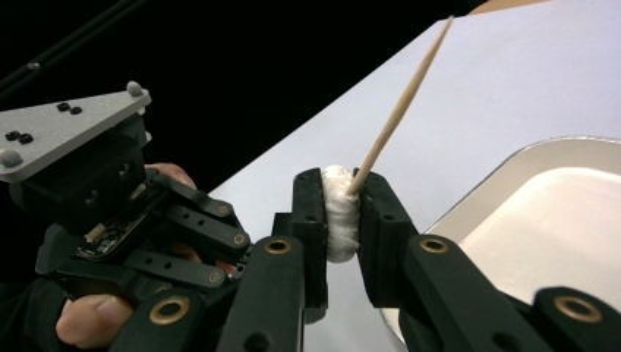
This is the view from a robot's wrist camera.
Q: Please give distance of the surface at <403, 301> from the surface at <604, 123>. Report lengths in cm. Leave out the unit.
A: 21.0
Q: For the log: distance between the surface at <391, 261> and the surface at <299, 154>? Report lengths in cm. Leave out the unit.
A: 33.7
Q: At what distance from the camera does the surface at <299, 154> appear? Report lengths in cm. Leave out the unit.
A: 41.1
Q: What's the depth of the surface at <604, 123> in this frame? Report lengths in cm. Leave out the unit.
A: 19.6
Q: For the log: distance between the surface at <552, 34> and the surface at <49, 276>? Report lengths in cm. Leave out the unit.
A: 43.0
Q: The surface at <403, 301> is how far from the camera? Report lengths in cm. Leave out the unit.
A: 7.7
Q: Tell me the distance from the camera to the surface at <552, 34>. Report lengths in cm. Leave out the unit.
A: 30.7
